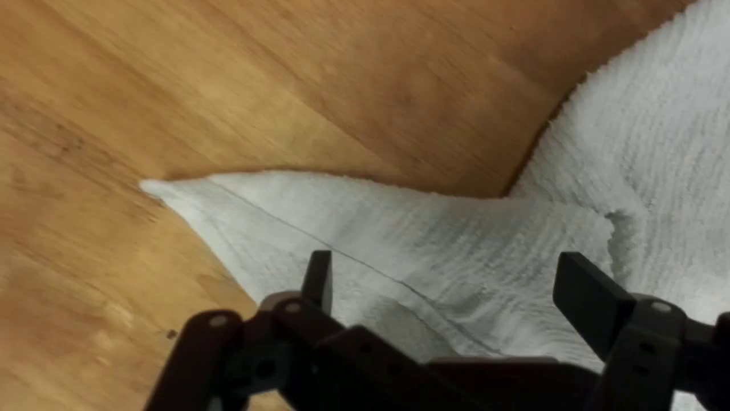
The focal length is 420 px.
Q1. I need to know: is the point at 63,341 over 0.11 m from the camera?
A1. Yes.

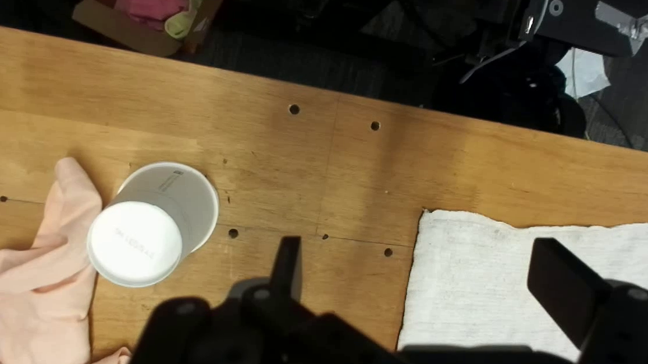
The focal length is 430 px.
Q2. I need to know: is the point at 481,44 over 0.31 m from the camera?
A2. Yes.

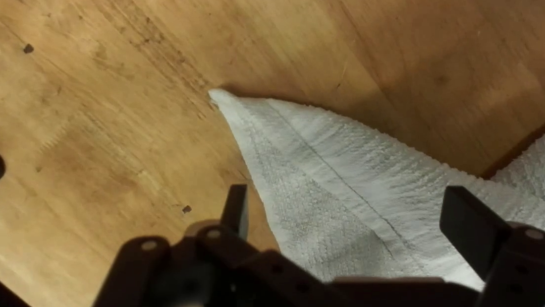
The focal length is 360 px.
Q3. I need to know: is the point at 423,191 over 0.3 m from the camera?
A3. No.

